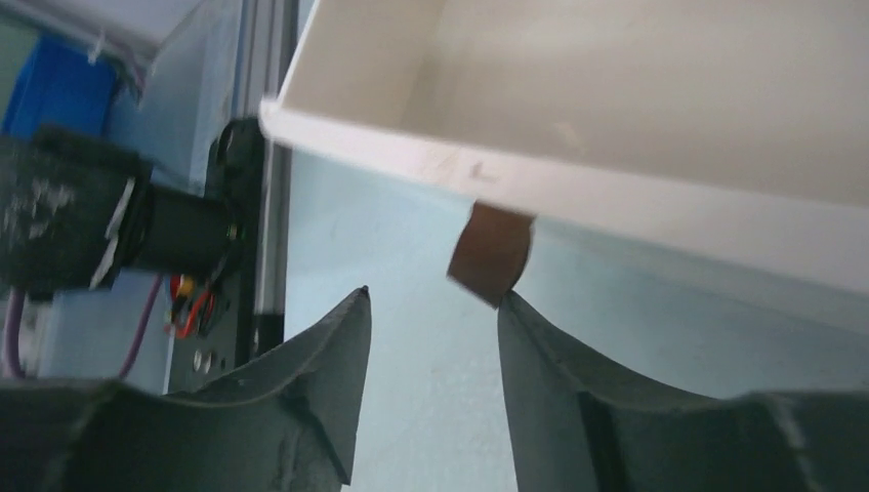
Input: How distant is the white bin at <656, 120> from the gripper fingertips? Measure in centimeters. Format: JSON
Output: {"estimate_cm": 10.7}
